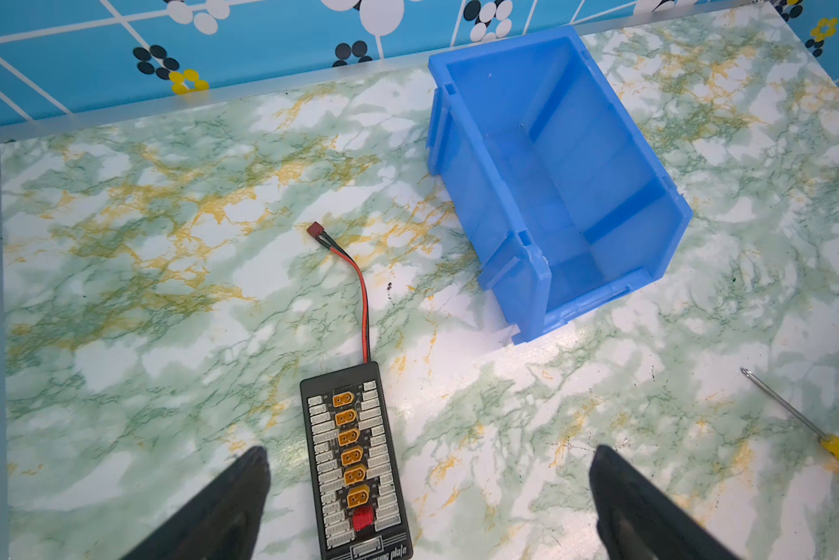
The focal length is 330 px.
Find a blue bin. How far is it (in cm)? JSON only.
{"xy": [572, 210], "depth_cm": 38.2}
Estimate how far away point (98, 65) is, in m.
0.336
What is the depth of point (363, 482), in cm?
27.1
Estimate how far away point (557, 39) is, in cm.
31.3
